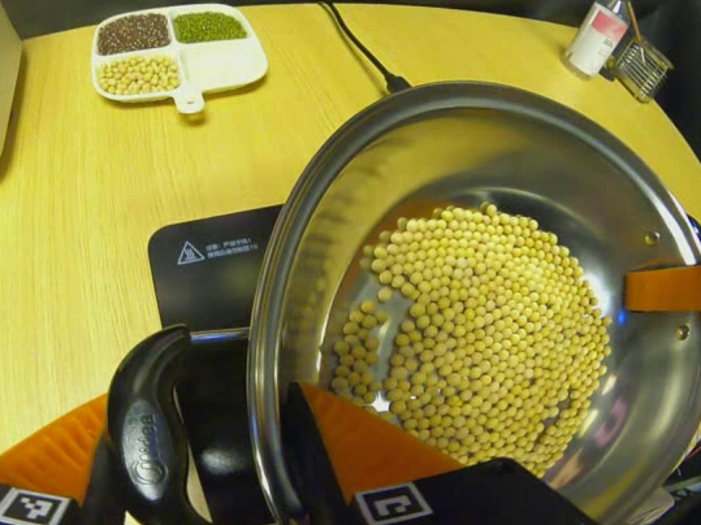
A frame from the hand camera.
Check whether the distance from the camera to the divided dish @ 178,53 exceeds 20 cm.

yes

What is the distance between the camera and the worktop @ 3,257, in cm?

The worktop @ 3,257 sits about 18.4 cm away.

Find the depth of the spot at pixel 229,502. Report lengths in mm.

Looks like 149 mm.

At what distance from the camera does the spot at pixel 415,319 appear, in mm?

The spot at pixel 415,319 sits about 196 mm away.

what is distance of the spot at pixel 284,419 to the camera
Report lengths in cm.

Estimated at 12.7 cm.

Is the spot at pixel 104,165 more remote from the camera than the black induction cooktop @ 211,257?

yes

